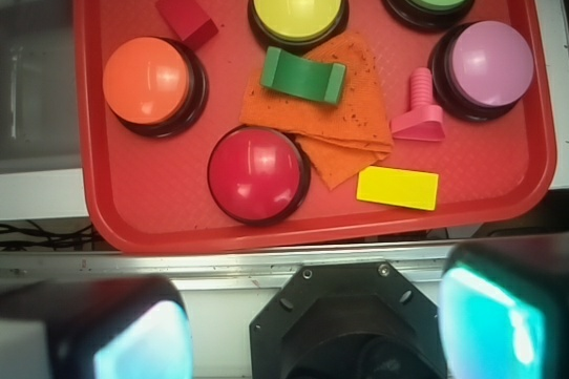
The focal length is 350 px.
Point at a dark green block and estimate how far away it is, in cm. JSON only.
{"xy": [303, 76], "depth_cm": 27.8}
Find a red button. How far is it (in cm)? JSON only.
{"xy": [256, 171], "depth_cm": 26.8}
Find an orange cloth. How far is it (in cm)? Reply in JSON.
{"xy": [314, 125], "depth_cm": 28.4}
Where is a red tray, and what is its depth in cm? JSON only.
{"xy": [117, 220], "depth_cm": 28.8}
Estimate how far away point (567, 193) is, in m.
0.32
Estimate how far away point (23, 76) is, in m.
0.30
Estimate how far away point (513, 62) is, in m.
0.28
